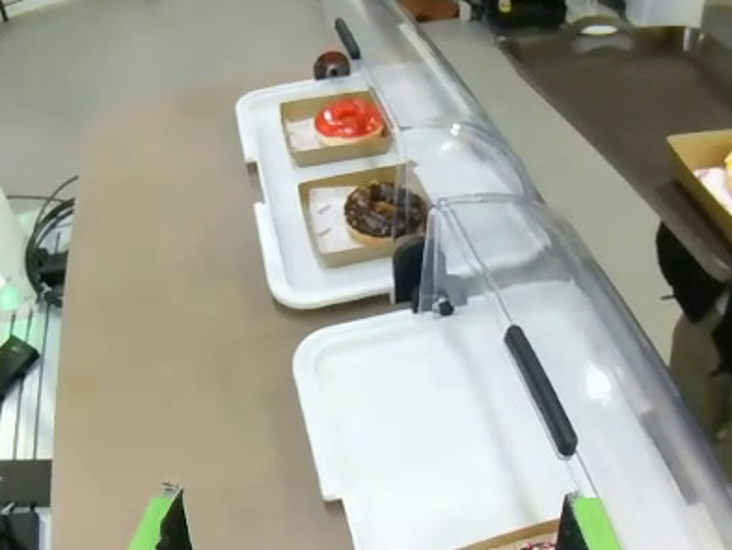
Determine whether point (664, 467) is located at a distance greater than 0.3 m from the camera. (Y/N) Y
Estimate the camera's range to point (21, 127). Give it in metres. 2.779 m
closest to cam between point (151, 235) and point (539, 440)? point (539, 440)
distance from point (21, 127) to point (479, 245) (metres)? 2.870 m
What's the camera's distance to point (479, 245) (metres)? 0.536 m
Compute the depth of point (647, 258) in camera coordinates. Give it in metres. 1.942 m
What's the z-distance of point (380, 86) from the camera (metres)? 0.679 m
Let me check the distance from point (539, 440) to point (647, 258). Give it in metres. 1.552 m
